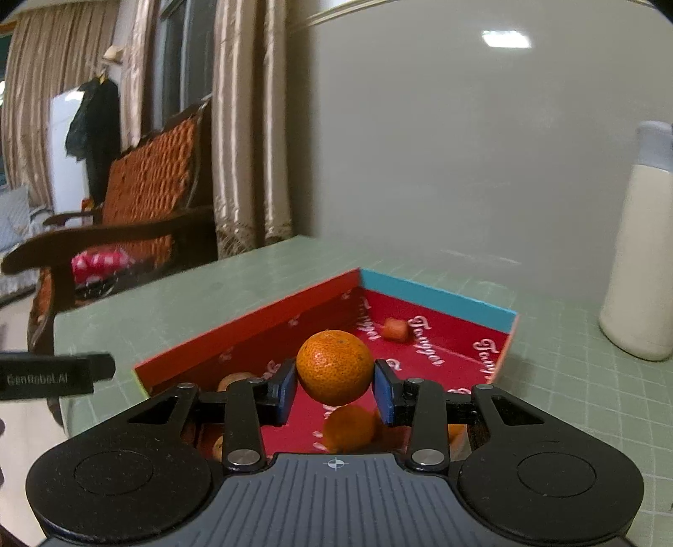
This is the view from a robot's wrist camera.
Q: Tell me which of the spot at [192, 72] and the spot at [454, 521] is more distant from the lens.
A: spot at [192, 72]
Q: Okay, how far behind the spot at [391, 481] does the spot at [442, 413] sit? Use millimetres.
A: 24
Q: What distance is the spot at [166, 107] from the camera at? Use millimetres.
A: 1459
Q: Which is farther away in this picture, the spot at [466, 169] or the spot at [571, 201]?
A: spot at [466, 169]
Q: The spot at [391, 481] is how far from the spot at [192, 72]? Use millimetres.
A: 1711
